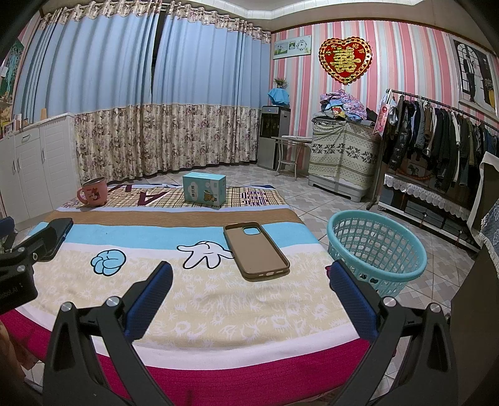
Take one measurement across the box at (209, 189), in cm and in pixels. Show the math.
Physical size ≈ 11.8 cm
Edges: (182, 186), (226, 192)
Apparent size = √((226 - 182)² + (192 - 186)²) = 44 px
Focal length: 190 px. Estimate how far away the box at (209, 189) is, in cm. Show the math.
Depth = focal length × physical size / apparent size = 190 × 11.8 / 44 = 51.0 cm
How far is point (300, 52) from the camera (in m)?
2.307
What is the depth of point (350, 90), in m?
2.001
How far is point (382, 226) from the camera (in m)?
0.421
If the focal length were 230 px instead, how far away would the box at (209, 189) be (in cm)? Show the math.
Depth = focal length × physical size / apparent size = 230 × 11.8 / 44 = 61.7 cm
